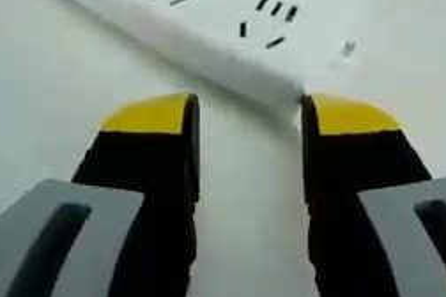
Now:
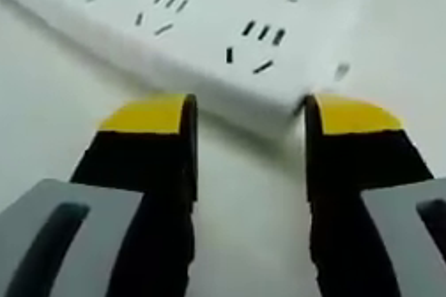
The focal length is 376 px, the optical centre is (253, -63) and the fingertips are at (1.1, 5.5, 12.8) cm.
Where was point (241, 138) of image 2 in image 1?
[251, 111]
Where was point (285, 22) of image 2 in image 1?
out of view
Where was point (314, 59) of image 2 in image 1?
[325, 36]
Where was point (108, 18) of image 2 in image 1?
out of view
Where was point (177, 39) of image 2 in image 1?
[192, 11]
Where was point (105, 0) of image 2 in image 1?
out of view
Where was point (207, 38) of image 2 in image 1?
[221, 11]
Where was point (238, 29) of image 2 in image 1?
[251, 3]
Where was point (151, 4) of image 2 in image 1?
out of view
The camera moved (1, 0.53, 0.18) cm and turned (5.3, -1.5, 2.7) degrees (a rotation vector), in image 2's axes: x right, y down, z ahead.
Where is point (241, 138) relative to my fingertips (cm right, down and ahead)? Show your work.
In image 1: (251, 111)
Lens distortion: too large to triangulate
Depth by eye ≈ 12.7 cm
Right of the camera ≈ -0.5 cm
Down from the camera ≈ 7.6 cm
Offset = (right, down, depth) - fingertips = (-0.5, 7.6, 12.7) - (1.1, 5.5, 12.8) = (-1.6, 2.1, -0.1) cm
Between the fingers? no
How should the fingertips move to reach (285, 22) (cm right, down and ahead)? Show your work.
In image 1: out of view, so can't triangulate
Depth by eye ≈ 15.4 cm
Right of the camera = (x - centre x) * depth / focal length = (285 - 253) * 15.4 / 376 = 1.3 cm
Down from the camera = (y - centre y) * depth / focal length = (22 - (-63)) * 15.4 / 376 = 3.5 cm
Offset = (right, down, depth) - fingertips = (1.3, 3.5, 15.4) - (1.1, 5.5, 12.8) = (0.2, -2.0, 2.6) cm
Between the fingers? no
